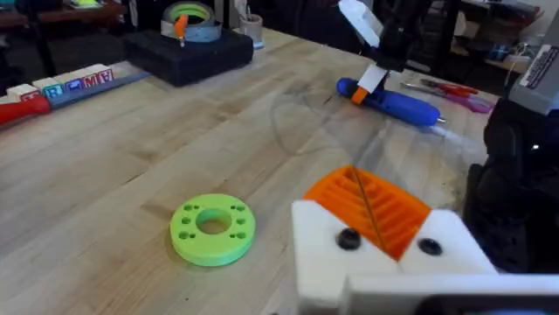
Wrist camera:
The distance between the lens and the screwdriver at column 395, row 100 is 0.62 m.
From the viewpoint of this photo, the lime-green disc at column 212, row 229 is 0.35 m away.
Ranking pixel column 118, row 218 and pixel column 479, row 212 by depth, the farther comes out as pixel column 479, row 212.
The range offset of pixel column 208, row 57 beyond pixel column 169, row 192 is 0.25 m.
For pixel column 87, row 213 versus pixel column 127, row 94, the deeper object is pixel column 127, row 94.
